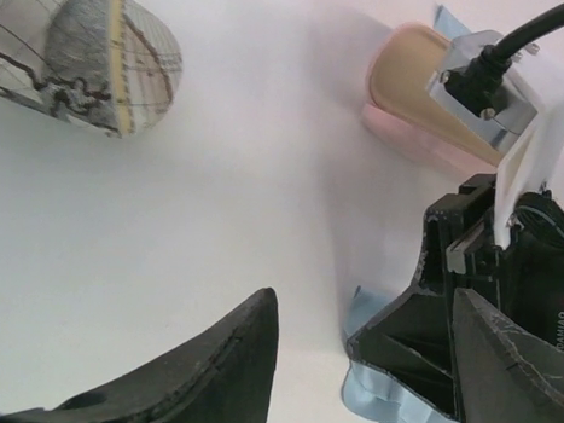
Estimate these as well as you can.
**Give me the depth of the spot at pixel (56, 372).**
21.9 centimetres

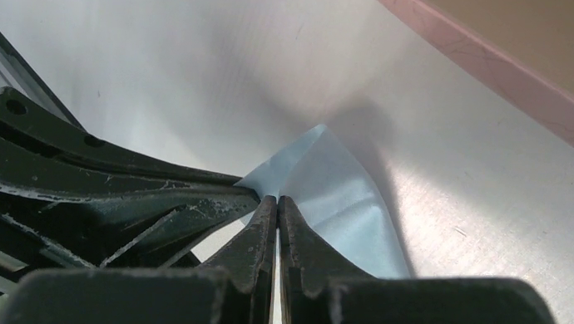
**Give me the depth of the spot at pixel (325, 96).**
18.0 centimetres

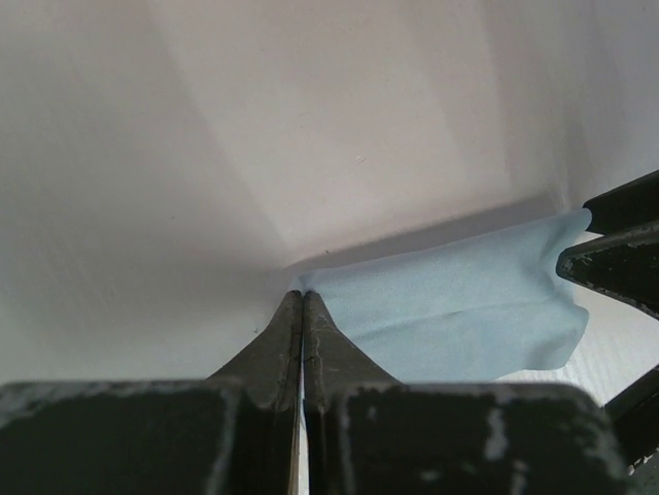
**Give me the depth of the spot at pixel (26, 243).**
12.6 centimetres

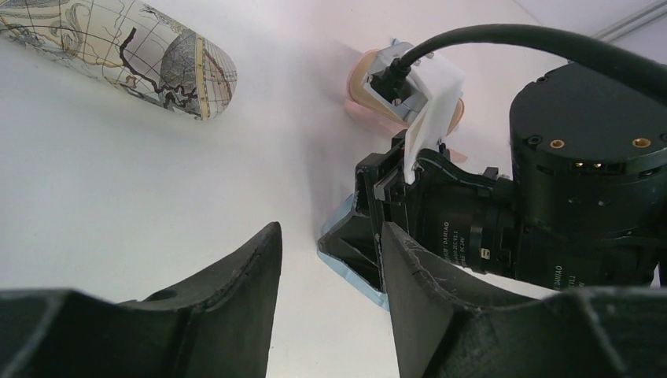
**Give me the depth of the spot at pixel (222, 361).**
7.0 centimetres

